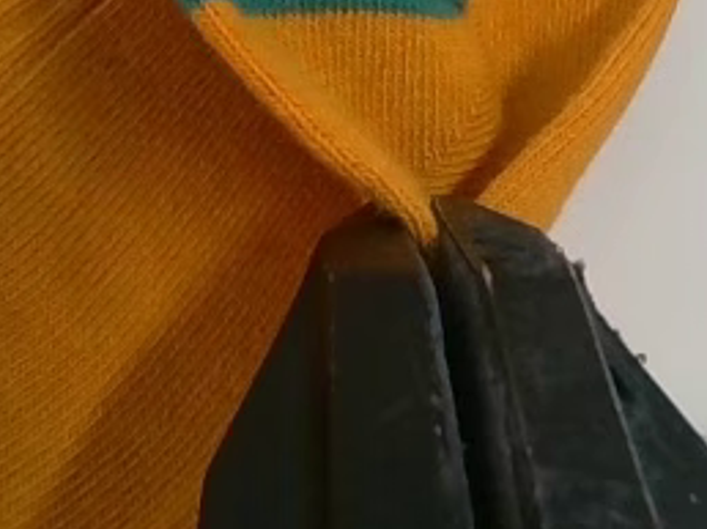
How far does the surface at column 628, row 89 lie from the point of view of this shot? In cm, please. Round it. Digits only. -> 12
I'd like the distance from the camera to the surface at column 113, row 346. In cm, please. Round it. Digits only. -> 10
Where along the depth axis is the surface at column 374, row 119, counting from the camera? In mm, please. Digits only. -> 102
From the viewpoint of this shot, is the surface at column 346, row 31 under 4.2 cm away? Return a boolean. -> False
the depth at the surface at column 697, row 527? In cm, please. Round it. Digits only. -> 6
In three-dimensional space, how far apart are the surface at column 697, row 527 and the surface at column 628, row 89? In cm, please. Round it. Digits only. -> 6
